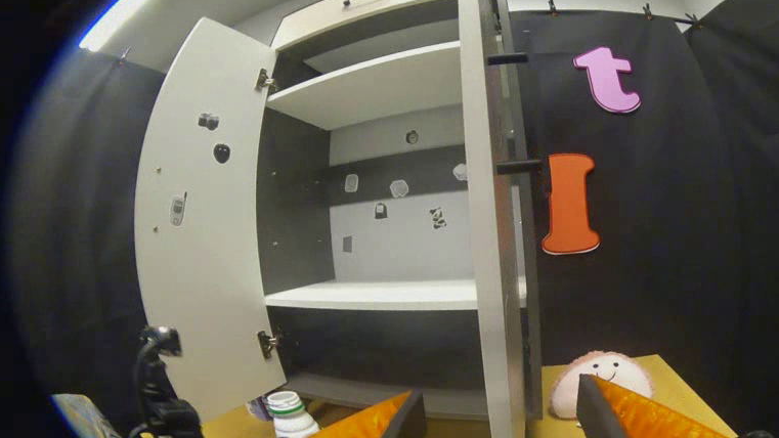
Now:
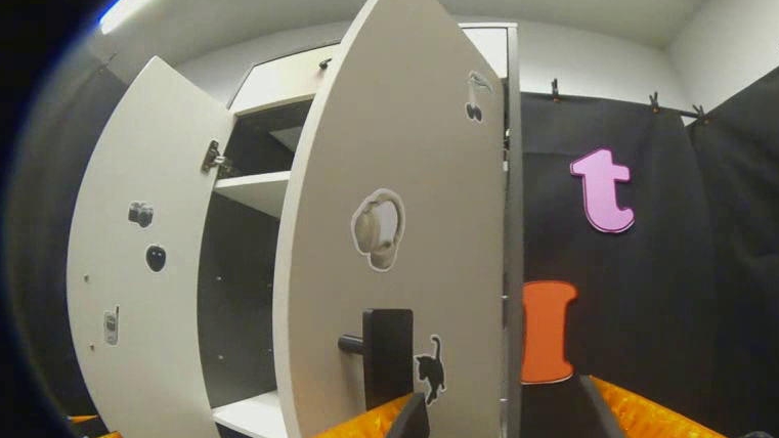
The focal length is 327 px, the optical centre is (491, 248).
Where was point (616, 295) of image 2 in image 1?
[632, 169]
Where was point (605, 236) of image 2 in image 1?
[615, 116]
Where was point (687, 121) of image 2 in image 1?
[683, 26]
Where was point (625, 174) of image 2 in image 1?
[627, 66]
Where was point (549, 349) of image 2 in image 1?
[574, 218]
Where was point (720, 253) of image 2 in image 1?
[728, 134]
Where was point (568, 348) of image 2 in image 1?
[592, 217]
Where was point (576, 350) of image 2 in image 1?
[600, 219]
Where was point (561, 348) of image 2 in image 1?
[585, 217]
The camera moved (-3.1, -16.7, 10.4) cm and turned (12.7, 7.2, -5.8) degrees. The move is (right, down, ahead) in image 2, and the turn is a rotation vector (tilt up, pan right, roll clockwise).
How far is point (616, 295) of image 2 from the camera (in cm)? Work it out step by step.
In image 1: (632, 169)
Lens distortion: too large to triangulate
Estimated depth ≈ 83.7 cm
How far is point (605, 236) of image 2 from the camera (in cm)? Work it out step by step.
In image 1: (615, 116)
Lens distortion: too large to triangulate
Estimated depth ≈ 87.4 cm
